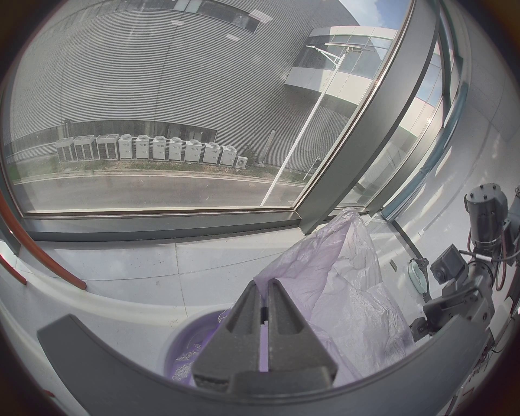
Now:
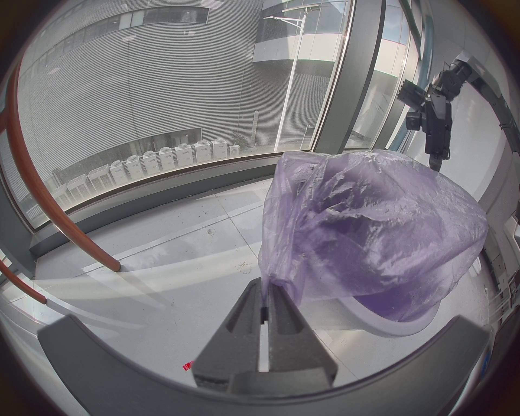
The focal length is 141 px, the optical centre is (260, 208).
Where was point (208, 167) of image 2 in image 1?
[178, 214]
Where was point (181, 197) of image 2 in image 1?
[145, 238]
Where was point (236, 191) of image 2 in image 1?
[196, 245]
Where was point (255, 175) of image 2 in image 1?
[220, 232]
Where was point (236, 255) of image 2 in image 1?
[172, 311]
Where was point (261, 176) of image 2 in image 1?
[227, 233]
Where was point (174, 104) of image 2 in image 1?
[147, 157]
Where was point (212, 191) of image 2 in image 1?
[174, 239]
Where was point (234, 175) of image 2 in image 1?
[197, 230]
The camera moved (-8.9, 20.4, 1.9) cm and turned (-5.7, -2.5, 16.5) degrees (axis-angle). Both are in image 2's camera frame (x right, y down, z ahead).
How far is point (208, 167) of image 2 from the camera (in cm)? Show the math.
Same point in image 1: (178, 214)
Lens distortion: too large to triangulate
Estimated depth ~ 46.5 cm
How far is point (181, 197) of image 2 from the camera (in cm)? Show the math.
Same point in image 1: (145, 238)
Lens distortion: too large to triangulate
Estimated depth ~ 40.9 cm
